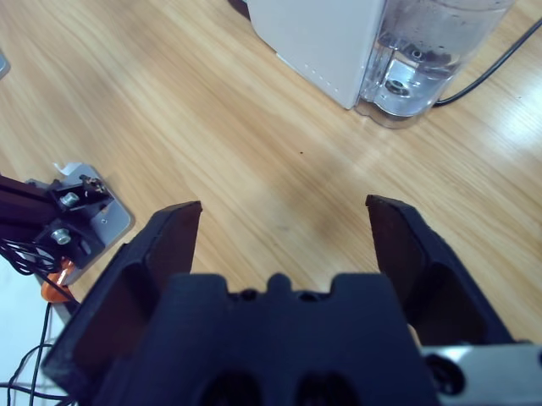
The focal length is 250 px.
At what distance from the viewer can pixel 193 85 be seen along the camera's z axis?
1.080ft

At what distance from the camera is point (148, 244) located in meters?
0.078

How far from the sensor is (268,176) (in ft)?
0.956

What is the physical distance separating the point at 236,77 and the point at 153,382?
0.352 meters

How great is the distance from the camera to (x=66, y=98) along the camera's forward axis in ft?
1.141

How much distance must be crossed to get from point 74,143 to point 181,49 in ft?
0.627

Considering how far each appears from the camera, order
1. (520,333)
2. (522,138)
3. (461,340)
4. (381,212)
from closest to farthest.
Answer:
(461,340) < (381,212) < (520,333) < (522,138)

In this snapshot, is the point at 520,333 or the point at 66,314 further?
the point at 66,314

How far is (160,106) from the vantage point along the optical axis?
1.075 feet

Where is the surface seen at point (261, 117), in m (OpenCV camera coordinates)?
(-0.020, -0.121, 0.309)

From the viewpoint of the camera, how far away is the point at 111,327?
6.3 centimetres

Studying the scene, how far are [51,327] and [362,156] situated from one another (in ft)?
1.331

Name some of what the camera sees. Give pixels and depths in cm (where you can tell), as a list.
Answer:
- clear water tank (427, 51)
- coffee machine (318, 37): 24.3 cm

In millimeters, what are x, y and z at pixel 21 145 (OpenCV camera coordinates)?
(-357, -97, 339)

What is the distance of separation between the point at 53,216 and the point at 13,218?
3.6cm

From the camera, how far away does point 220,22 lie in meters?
0.347

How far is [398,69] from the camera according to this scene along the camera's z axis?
21.7 cm

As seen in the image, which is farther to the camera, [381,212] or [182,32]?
[182,32]
